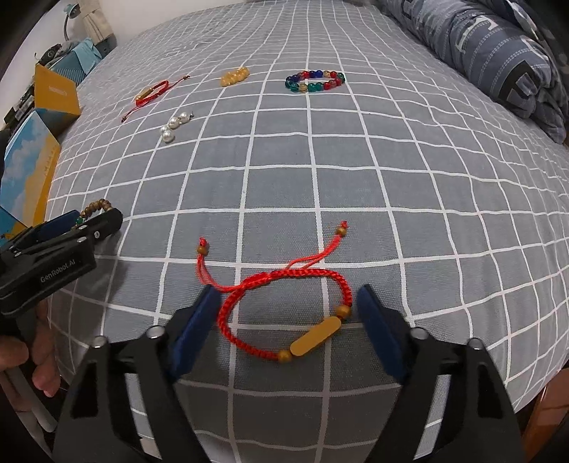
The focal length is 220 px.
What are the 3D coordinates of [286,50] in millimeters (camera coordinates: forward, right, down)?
(303, -9, -337)

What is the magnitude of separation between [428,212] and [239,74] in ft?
0.901

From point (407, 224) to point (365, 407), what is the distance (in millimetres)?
117

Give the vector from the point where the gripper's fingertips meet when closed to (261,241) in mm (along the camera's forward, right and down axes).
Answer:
(4, -19, -31)

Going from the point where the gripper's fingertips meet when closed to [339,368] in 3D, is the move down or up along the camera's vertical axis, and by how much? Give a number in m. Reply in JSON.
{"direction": "down", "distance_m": 0.033}

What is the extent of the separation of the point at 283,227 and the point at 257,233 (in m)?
0.016

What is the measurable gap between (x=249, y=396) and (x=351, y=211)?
12.8cm

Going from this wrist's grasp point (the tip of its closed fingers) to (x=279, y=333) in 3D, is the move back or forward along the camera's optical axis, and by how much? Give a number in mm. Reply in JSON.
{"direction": "back", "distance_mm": 24}

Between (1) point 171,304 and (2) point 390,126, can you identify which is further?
(2) point 390,126

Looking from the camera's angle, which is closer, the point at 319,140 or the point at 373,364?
the point at 373,364

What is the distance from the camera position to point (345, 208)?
0.464ft

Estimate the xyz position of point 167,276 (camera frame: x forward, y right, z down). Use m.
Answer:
(0.120, -0.077, 0.028)

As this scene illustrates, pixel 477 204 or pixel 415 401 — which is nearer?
pixel 415 401

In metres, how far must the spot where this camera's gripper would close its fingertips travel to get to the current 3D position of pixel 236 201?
0.071

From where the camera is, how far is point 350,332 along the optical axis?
10.3 cm

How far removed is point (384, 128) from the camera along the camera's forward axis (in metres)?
0.176

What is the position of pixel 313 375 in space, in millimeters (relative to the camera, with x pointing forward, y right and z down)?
(93, 12, 72)

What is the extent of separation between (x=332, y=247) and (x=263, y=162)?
0.083 meters

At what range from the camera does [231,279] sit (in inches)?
4.81

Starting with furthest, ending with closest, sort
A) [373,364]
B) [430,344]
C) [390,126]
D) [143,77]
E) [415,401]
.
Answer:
1. [143,77]
2. [390,126]
3. [373,364]
4. [430,344]
5. [415,401]

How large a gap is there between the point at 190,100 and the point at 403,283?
28.5 cm

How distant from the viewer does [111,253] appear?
0.128 meters

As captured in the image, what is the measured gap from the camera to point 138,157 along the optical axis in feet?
0.568

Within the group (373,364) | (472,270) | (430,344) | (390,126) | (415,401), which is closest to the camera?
(415,401)

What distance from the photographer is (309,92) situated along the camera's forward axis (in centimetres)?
20.6

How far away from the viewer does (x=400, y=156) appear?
160mm

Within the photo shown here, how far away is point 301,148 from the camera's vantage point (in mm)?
166
